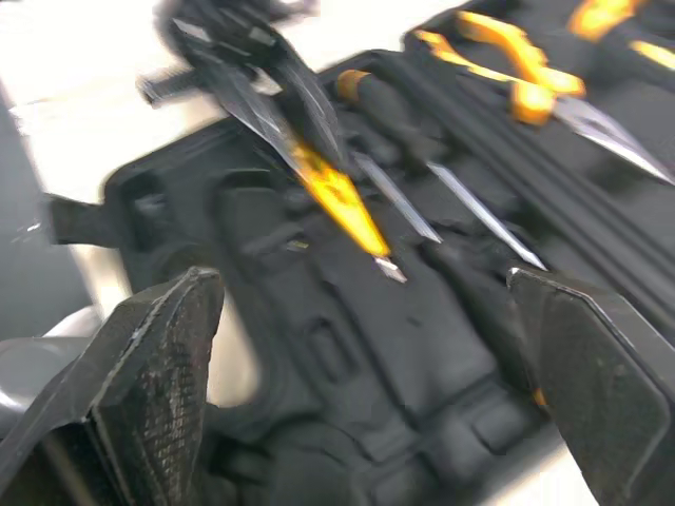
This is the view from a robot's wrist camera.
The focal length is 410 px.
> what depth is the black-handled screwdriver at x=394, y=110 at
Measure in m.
Looks like 0.234m.
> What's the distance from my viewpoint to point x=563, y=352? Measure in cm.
Its depth is about 7.6cm.
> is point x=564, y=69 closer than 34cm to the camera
yes
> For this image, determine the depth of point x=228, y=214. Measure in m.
Somewhere near 0.228m.
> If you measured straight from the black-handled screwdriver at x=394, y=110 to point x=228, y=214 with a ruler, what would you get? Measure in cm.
Somewhere around 11.0cm.
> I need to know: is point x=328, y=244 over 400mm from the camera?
no
